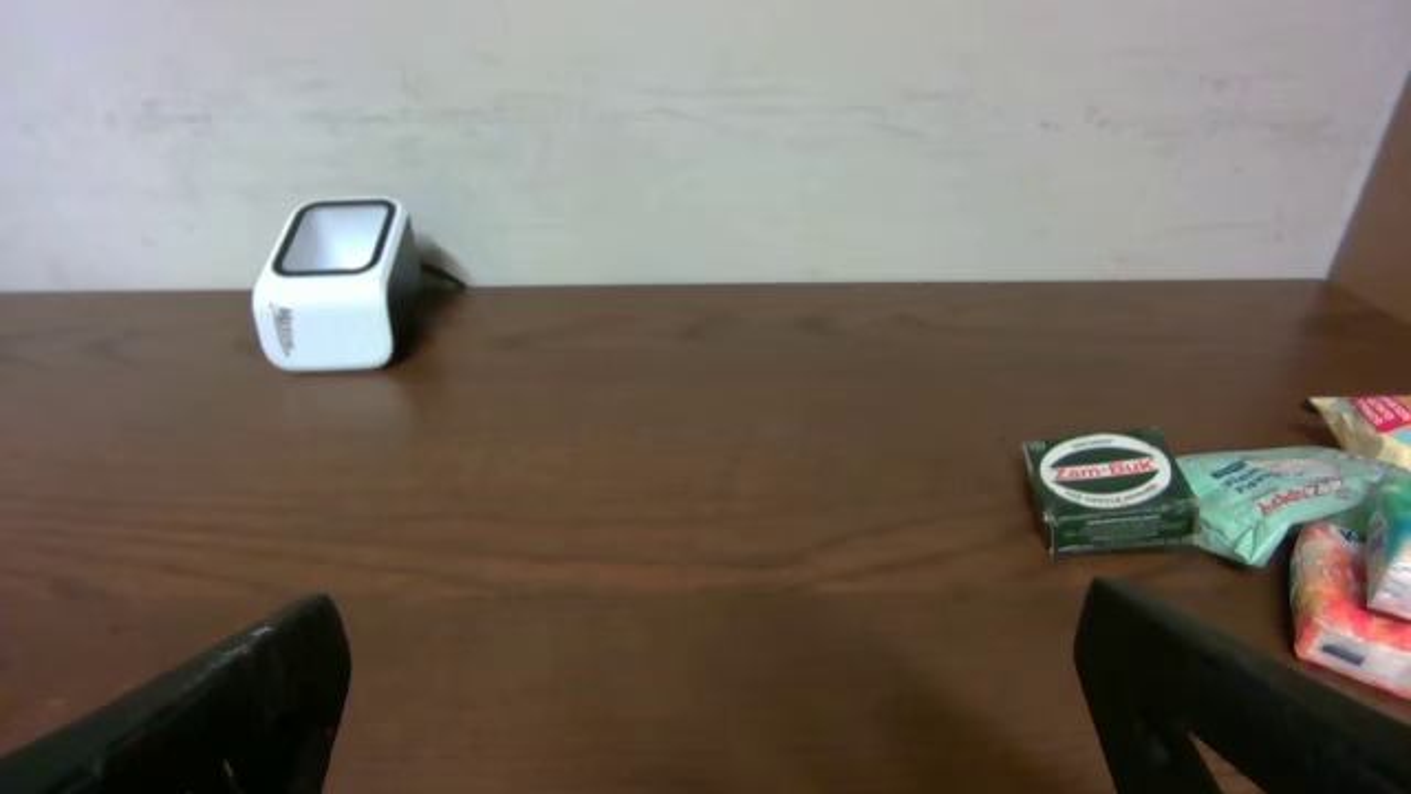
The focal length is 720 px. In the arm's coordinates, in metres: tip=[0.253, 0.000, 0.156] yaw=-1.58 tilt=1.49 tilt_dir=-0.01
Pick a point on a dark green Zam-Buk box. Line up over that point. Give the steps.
Dark green Zam-Buk box: at (1114, 497)
Spot straight below the gripper: below the picture
Error right in the picture ≈ 0.191 m
Error up in the picture ≈ 0.203 m
Picture right, in the arm's axes = (cos(yaw), sin(yaw)) = (cos(-1.58), sin(-1.58)) = (-0.009, -1.000)
Picture up, in the arm's axes = (-sin(yaw), cos(yaw)) = (1.000, -0.009)
Move = error right × picture right + error up × picture up = 0.191 × (-0.009, -1.000) + 0.203 × (1.000, -0.009) = (0.201, -0.193) m
Target = tip + move = (0.253, 0.000) + (0.201, -0.193) = (0.454, -0.193) m
Distance to move = √(0.201² + (-0.193)²) = 0.279 m
Lined up to begin with (within 0.02 m)? 0.279 ≥ 0.02, so no
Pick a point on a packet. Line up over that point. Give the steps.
Packet: at (1266, 488)
Spot straight below the gripper: below the picture
Error right in the picture ≈ 0.268 m
Error up in the picture ≈ 0.209 m
Picture right, in the arm's axes = (cos(yaw), sin(yaw)) = (cos(-1.58), sin(-1.58)) = (-0.009, -1.000)
Picture up, in the arm's axes = (-sin(yaw), cos(yaw)) = (1.000, -0.009)
Move = error right × picture right + error up × picture up = 0.268 × (-0.009, -1.000) + 0.209 × (1.000, -0.009) = (0.207, -0.270) m
Target = tip + move = (0.253, 0.000) + (0.207, -0.270) = (0.460, -0.270) m
Distance to move = √(0.207² + (-0.270)²) = 0.340 m
Lined up to begin with (within 0.02 m)? 0.340 ≥ 0.02, so no
